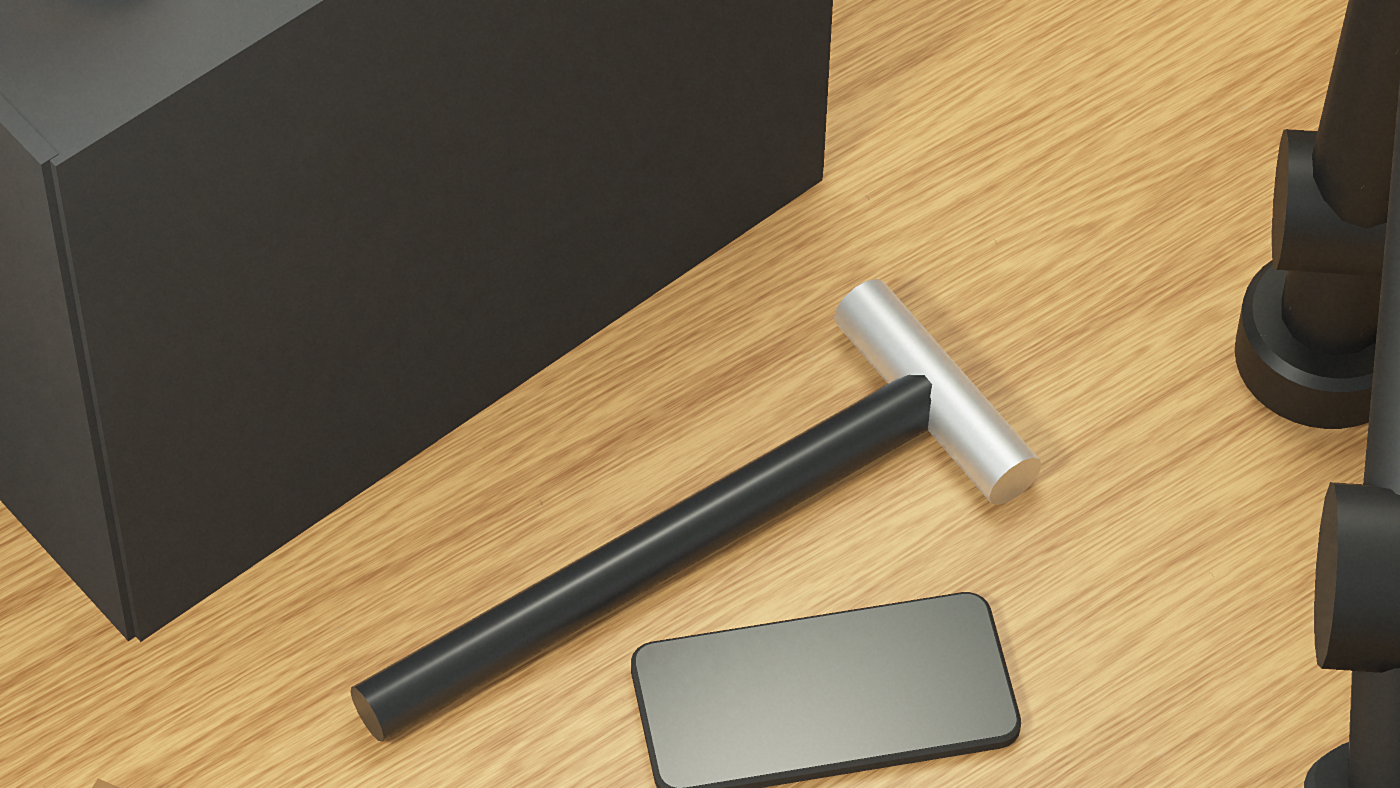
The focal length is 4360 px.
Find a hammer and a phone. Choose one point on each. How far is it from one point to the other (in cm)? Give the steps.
Hammer: at (724, 511), depth: about 177.2 cm
Phone: at (825, 694), depth: about 174.1 cm
Gap across the image: about 8.3 cm
Depth gap = 177.2 - 174.1 = 3.1 cm
Total distance = sqrt(gap across the image^2 + depth gap^2) = sqrt(8.3^2 + 3.1^2) = 8.9 cm
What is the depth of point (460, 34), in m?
1.625
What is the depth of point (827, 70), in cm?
183.8
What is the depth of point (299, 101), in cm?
158.2
